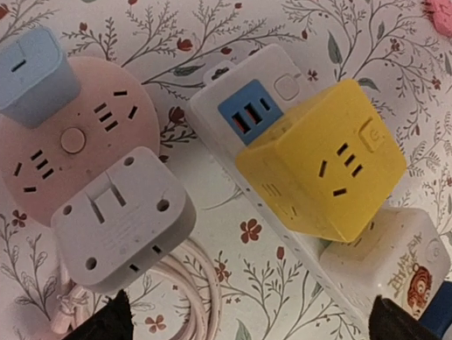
Sweeping a sheet leftward across the whole view, which ends up covered last: the white plug at (135, 212) or the round pink socket at (49, 161)?
Options: the round pink socket | the white plug
the round pink socket
Would it be wrong to say the gripper is to the left of the white plug at (135, 212) in the wrist camera image?
Options: yes | no
yes
Which half of the photo could you skip when looking for the round pink socket at (49, 161), right or left?
Options: right | left
right
